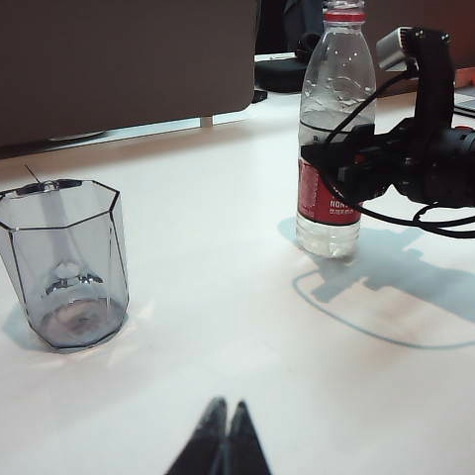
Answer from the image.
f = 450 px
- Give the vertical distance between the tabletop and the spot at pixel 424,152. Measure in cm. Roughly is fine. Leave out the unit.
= 12
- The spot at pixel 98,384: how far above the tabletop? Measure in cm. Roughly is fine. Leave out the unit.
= 0
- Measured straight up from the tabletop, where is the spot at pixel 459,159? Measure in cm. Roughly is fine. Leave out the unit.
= 13
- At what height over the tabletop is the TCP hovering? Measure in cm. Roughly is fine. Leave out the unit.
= 15
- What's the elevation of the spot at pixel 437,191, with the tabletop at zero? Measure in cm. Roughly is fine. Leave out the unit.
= 10
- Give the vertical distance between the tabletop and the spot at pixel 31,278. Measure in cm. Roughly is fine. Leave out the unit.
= 7
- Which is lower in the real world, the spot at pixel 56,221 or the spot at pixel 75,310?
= spot at pixel 75,310
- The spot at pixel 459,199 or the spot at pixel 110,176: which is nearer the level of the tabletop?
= spot at pixel 110,176
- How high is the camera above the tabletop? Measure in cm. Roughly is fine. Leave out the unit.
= 23
